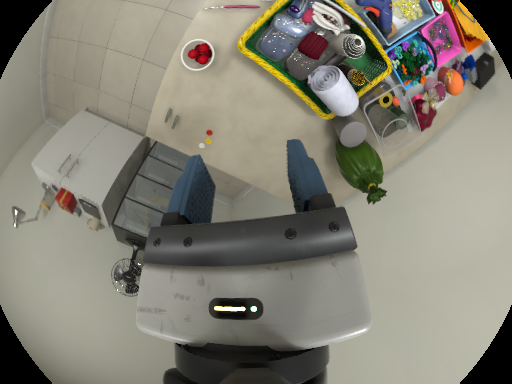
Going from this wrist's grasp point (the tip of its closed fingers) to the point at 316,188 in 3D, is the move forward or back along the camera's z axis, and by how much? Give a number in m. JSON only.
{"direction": "back", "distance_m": 0.048}

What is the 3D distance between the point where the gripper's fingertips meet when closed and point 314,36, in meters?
0.344

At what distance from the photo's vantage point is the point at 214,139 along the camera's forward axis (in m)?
0.514

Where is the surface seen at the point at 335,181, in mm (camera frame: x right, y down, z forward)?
(343, -45, 672)

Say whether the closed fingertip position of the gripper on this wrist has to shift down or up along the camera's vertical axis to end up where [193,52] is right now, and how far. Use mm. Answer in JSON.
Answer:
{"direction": "up", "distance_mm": 287}

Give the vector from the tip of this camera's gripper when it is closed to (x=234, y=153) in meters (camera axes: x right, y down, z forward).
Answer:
(-0.066, -0.111, 0.432)

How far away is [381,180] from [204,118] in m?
0.588

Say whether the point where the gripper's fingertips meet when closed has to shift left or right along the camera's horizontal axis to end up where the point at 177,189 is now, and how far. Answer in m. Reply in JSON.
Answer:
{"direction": "left", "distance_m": 0.042}

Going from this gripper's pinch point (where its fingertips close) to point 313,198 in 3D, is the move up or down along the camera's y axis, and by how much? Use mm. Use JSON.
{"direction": "down", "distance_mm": 24}

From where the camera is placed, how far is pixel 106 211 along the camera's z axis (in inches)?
33.75

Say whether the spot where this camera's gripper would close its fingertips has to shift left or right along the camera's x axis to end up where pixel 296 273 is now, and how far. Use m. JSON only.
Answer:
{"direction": "right", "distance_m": 0.021}

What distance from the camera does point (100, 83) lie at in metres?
0.766

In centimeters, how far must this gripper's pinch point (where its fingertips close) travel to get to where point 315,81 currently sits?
32.1

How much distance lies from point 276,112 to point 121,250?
4.773 ft

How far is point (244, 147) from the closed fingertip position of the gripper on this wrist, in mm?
433

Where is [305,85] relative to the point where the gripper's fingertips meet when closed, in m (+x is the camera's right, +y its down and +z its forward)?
(0.132, -0.249, 0.226)

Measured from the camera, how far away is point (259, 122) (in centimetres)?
46.9

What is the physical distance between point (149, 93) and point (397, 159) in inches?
64.09

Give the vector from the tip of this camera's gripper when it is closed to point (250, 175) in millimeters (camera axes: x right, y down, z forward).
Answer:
(-14, -43, 517)

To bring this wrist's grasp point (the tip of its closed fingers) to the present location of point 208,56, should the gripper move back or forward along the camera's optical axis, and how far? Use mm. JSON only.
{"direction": "forward", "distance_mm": 162}
